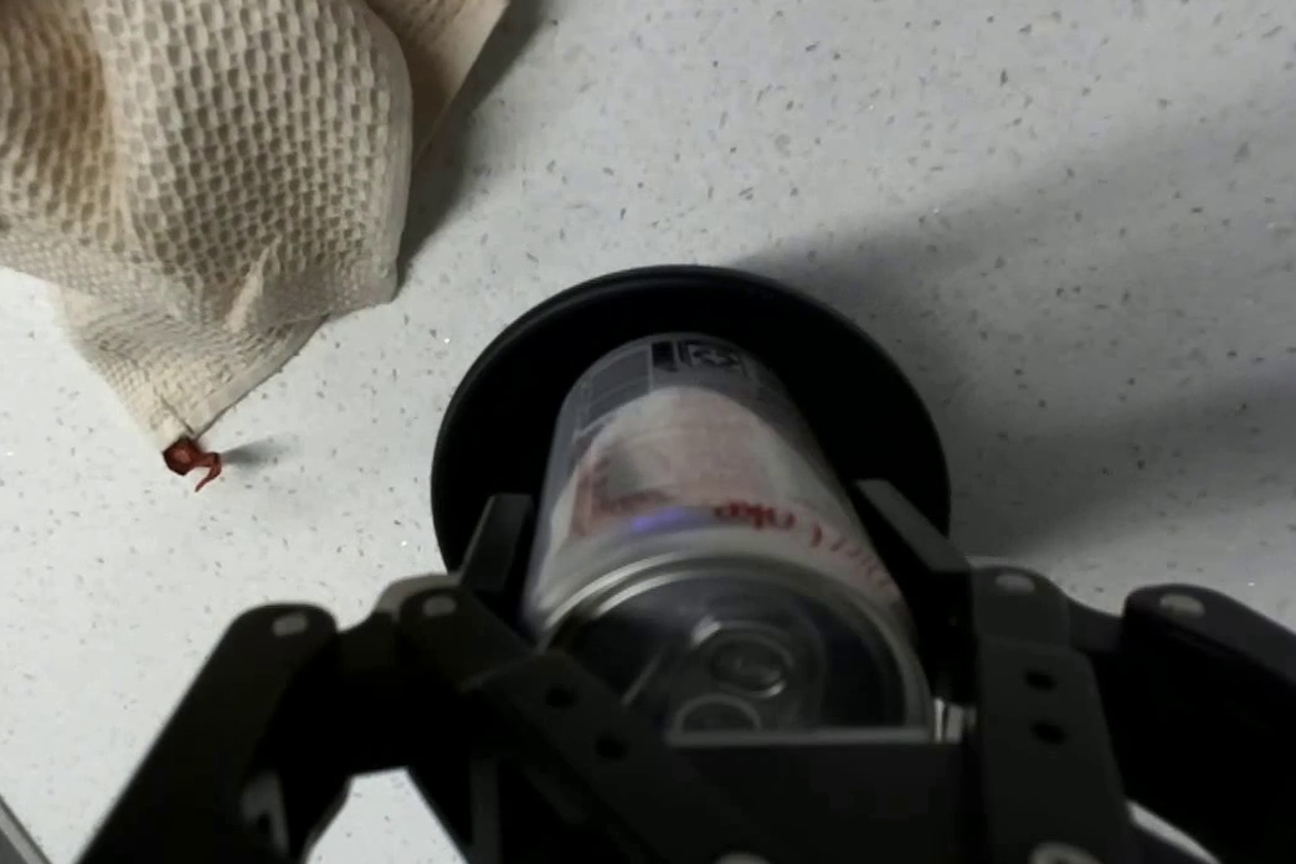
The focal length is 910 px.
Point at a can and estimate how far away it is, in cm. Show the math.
Location: (685, 472)
Edges: (534, 536), (862, 527)
Size in pixels = √((862 − 534)² + (536 − 527)²) = 328 px
Real size ≈ 4.9 cm
Distance from the camera = focal length × real size / size in pixels = 910 × 4.9 / 328 = 13.6 cm
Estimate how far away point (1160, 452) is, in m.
0.247
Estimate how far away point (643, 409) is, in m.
0.165
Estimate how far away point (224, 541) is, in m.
0.320
